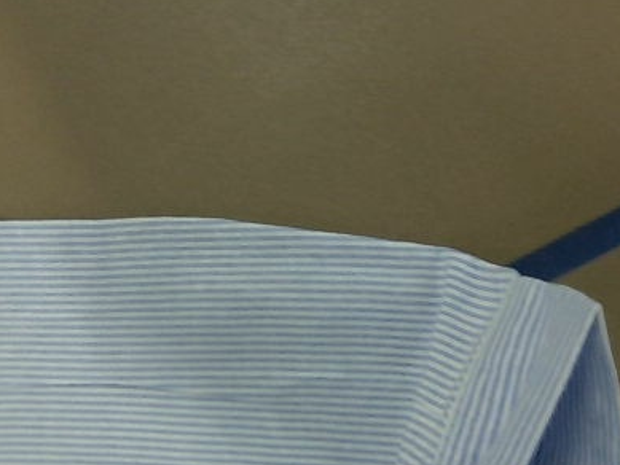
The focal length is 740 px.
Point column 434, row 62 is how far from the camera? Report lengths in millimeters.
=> 213 mm.
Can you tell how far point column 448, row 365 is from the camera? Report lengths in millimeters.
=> 204 mm.
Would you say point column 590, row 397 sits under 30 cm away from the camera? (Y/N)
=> Y.
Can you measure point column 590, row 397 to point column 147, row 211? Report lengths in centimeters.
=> 13.6 cm.
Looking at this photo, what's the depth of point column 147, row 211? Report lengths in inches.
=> 8.9 in.
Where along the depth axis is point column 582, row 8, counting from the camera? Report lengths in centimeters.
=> 20.7 cm.
